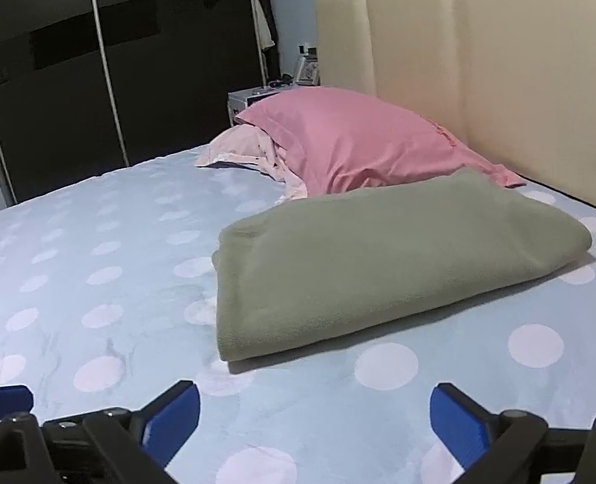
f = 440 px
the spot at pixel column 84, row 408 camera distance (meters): 0.44
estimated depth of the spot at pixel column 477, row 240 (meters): 0.55
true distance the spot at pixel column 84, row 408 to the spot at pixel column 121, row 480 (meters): 0.46
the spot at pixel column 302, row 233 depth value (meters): 0.61
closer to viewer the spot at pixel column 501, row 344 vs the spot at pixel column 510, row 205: spot at pixel column 501, row 344
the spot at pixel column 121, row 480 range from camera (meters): 0.06
